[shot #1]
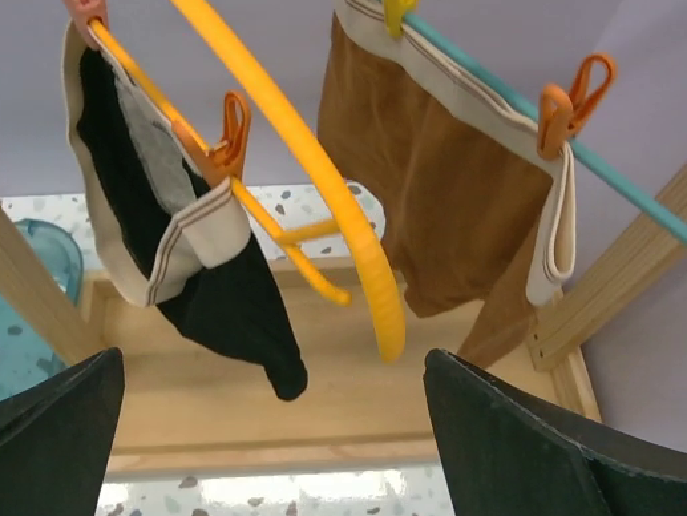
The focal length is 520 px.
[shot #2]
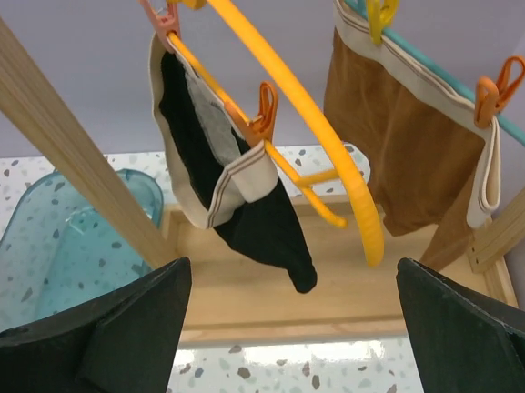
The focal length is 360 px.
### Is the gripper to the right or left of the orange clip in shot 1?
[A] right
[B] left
B

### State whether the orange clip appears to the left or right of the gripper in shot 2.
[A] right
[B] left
A

